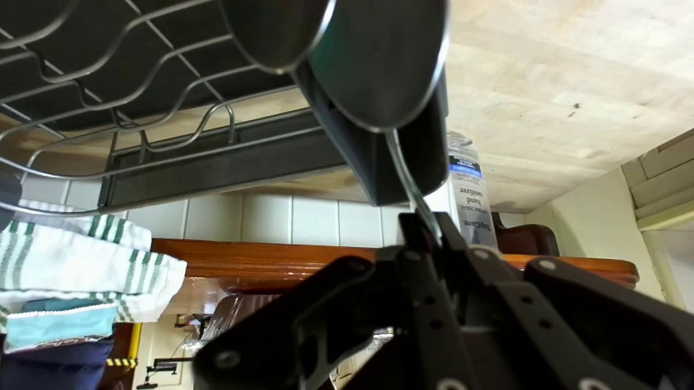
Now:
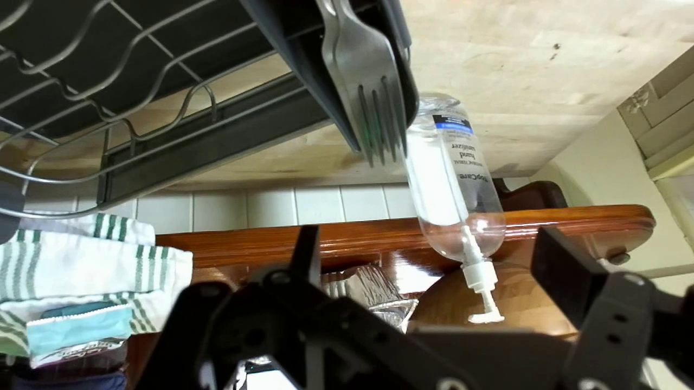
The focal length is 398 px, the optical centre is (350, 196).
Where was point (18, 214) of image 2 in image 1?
[14, 208]
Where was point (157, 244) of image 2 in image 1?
[152, 249]
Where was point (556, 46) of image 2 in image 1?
[576, 106]
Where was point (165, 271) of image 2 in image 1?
[156, 276]
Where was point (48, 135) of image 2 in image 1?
[55, 128]
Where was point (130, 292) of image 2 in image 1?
[117, 293]
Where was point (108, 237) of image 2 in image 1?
[103, 237]
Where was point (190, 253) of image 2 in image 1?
[184, 263]
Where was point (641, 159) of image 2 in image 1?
[632, 208]
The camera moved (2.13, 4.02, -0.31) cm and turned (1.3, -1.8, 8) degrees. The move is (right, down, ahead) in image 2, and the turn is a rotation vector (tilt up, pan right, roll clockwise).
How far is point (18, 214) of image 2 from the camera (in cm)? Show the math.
Match in image 1: (14, 208)
Lens distortion: small
With the camera's turn undone = (14, 208) rotated by (-1.3, 1.8, -8) degrees = (40, 261)
Parallax in y = 261 - 214 = 47 px
Pixels from centre = 261 - 196 = 65 px
Depth = (focal length × move down - pixels from centre × move ahead) / parallax = (398 × 4.02 - 65 × (-0.31)) / 47 = (1599.96 - (-20.15)) / 47 = 1620.11 / 47 = 34.5 cm
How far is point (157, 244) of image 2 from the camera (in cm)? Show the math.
Match in image 1: (152, 249)
Lens distortion: small
With the camera's turn undone = (152, 249) rotated by (-1.3, 1.8, -8) degrees = (176, 283)
Parallax in y = 283 - 244 = 39 px
Pixels from centre = 283 - 196 = 87 px
Depth = (focal length × move down - pixels from centre × move ahead) / parallax = (398 × 4.02 - 87 × (-0.31)) / 39 = (1599.96 - (-26.97)) / 39 = 1626.93 / 39 = 41.7 cm
